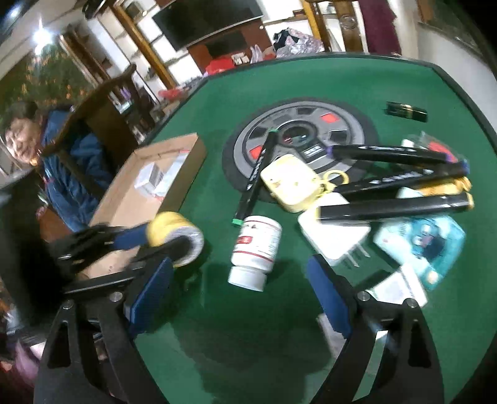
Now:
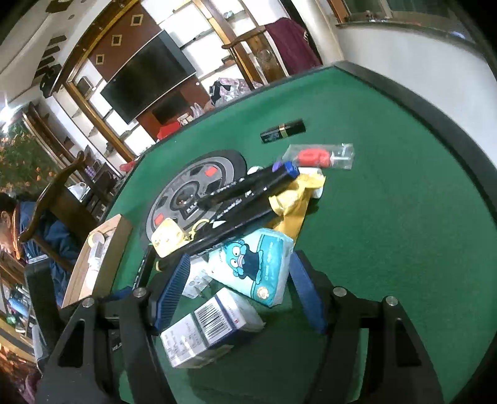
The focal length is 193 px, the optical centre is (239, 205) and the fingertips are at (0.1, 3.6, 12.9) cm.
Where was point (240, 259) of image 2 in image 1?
[427, 240]
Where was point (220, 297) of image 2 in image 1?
[406, 275]
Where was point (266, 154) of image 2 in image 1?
[392, 126]
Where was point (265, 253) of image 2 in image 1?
[451, 242]
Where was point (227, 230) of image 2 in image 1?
[421, 206]
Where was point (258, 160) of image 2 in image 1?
[386, 128]
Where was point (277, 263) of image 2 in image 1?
[454, 255]
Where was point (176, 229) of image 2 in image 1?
[310, 174]
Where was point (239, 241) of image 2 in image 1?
[430, 221]
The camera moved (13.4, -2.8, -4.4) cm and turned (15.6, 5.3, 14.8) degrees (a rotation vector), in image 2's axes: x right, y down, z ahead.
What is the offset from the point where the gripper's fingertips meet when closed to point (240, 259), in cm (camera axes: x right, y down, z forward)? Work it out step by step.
Match in image 1: (427, 240)
Lens distortion: too large to triangulate
Estimated depth ~ 14.8 cm
Right of the camera ~ 0.1 cm
Down from the camera ~ 4.3 cm
Offset = (right, down, depth) - fingertips = (0.1, 4.3, 14.8) - (0.1, 3.6, 12.9) = (0.0, 0.7, 1.9) cm
Is that point where the fingertips would close? no
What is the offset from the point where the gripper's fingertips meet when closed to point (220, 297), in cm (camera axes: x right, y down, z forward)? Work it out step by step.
Match in image 1: (406, 275)
Lens distortion: too large to triangulate
Estimated depth ~ 13.4 cm
Right of the camera ~ -1.4 cm
Down from the camera ~ 7.0 cm
Offset = (right, down, depth) - fingertips = (-1.4, 7.0, 13.4) - (0.1, 3.6, 12.9) = (-1.5, 3.4, 0.5) cm
Is that point where the fingertips would close? no
